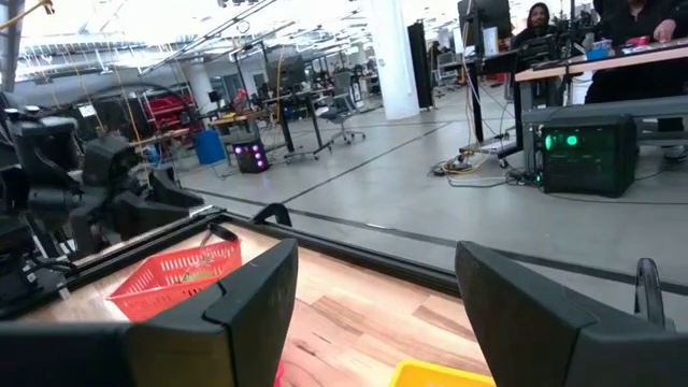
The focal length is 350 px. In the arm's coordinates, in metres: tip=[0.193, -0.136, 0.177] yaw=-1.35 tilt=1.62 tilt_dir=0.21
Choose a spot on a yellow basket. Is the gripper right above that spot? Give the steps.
Yellow basket: at (414, 369)
Going straight down, the gripper lands: below the image
Error right in the image ≈ 0.009 m
Error up in the image ≈ 0.094 m
Image right, in the arm's axes = (cos(yaw), sin(yaw)) = (cos(-1.35), sin(-1.35)) = (0.219, -0.976)
Image up, in the arm's axes = (-sin(yaw), cos(yaw)) = (0.976, 0.219)
Move = error right × image right + error up × image up = 0.009 × (0.219, -0.976) + 0.094 × (0.976, 0.219) = (0.094, 0.012) m
Goal = tip + move = (0.193, -0.136) + (0.094, 0.012) = (0.287, -0.124) m
Length of the move = √(0.094² + 0.012²) = 0.095 m
Lined up (within 0.02 m)? 0.095 ≥ 0.02, so no
